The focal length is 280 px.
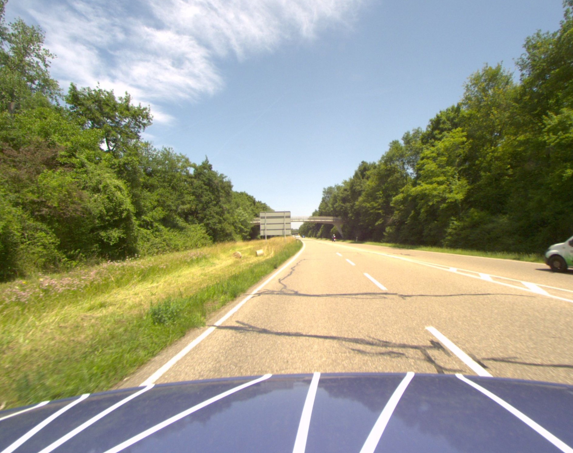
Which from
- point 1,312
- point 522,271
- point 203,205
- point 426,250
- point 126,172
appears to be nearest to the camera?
point 1,312

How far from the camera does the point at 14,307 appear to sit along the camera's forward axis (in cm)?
654

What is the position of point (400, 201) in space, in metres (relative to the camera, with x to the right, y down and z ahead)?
(17.63, -3.84, 40.70)

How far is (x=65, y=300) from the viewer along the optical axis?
7487 mm

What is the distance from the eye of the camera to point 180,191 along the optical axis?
1523 inches

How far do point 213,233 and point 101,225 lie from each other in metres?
26.7

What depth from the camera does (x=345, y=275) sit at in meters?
10.5

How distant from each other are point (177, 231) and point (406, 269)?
3389cm

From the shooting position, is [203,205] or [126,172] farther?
[203,205]

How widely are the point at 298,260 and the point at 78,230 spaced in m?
13.0

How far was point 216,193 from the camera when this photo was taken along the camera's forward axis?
158 feet

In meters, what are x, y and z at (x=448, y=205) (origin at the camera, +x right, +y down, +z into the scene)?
(16.19, -2.11, 25.83)

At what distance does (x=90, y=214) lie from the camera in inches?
785

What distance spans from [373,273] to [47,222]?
16.0m

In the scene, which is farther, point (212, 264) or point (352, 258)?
point (212, 264)

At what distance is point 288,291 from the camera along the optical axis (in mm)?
8183

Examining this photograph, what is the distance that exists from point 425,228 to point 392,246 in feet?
13.9

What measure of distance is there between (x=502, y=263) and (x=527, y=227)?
8.30 metres

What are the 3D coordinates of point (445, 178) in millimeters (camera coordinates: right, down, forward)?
(15438, -4603, 25117)

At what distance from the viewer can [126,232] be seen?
2115 cm

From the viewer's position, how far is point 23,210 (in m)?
15.3

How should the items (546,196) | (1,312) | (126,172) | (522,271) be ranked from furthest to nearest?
(126,172), (546,196), (522,271), (1,312)

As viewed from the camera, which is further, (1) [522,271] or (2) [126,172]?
(2) [126,172]
